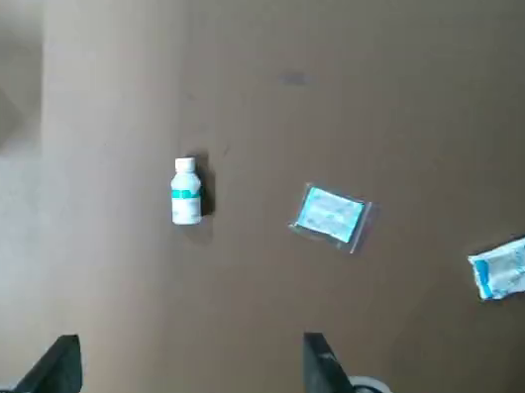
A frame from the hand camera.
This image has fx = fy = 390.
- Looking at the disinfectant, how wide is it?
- 0.042 m.
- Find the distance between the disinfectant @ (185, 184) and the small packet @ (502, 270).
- 0.543 m.
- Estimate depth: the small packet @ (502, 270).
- 0.632 m.
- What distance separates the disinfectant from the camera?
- 0.579 m.
